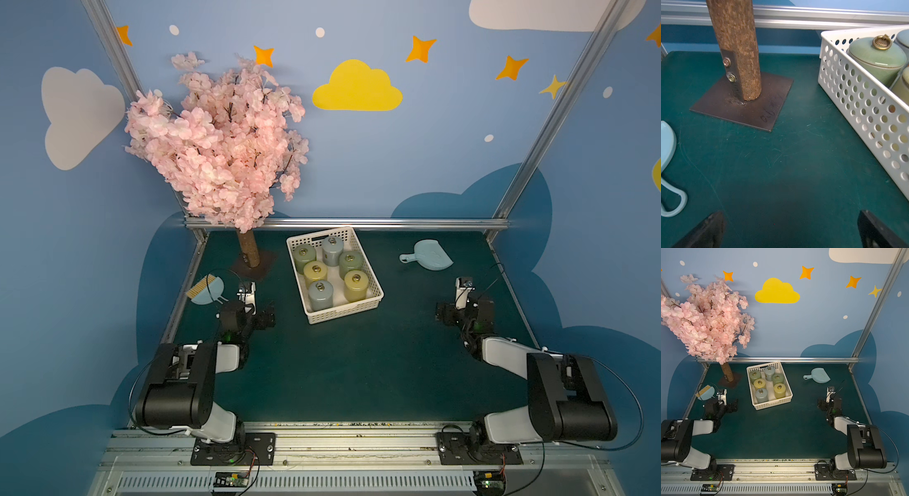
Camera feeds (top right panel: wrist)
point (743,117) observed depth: 22 cm
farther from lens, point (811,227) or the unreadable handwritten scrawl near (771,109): the unreadable handwritten scrawl near (771,109)
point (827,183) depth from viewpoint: 16 cm
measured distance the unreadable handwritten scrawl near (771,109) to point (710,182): 13 cm
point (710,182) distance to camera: 16 cm
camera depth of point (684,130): 21 cm
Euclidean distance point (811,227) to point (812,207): 2 cm
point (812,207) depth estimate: 15 cm
